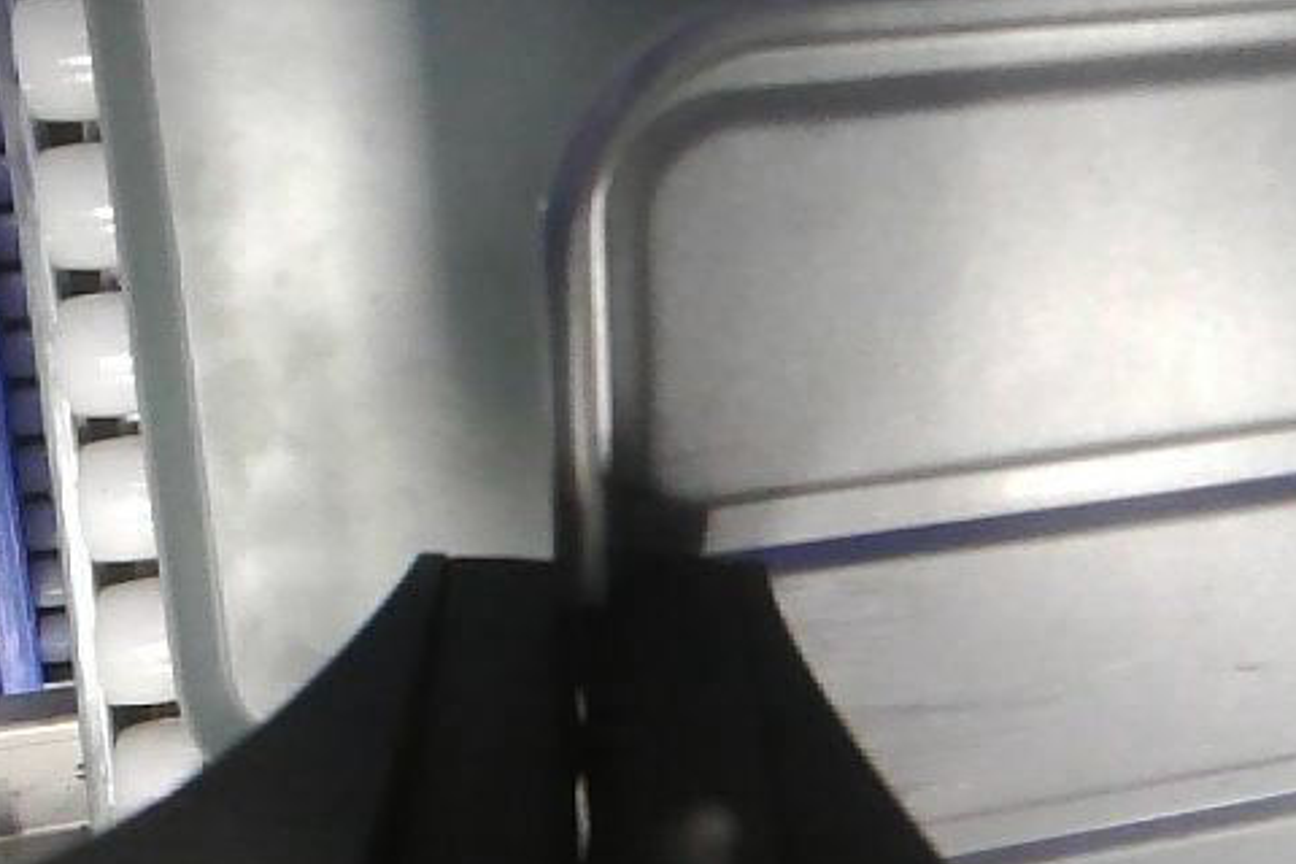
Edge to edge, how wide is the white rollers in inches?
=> 0.6 in
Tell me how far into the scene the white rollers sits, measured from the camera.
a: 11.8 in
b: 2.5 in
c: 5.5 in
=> a
